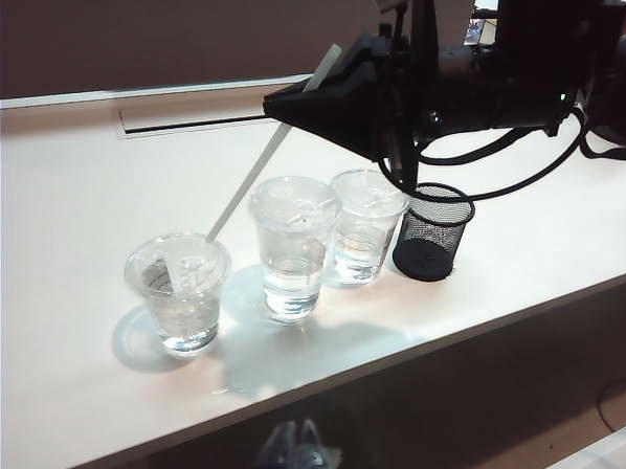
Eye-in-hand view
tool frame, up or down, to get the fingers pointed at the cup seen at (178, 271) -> To aim directly at the cup seen at (178, 271), the end effector must shift, in its own frame, down.
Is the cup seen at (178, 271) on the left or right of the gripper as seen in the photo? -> Left, as far as I can tell.
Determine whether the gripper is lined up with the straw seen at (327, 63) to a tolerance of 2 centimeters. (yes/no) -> No.
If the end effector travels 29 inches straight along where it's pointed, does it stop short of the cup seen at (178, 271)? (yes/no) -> No.
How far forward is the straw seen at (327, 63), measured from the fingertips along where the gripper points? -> Still 11.0 inches.
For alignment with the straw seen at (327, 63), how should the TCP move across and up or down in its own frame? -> Shift 0.2 inches to the left and 1.4 inches up.
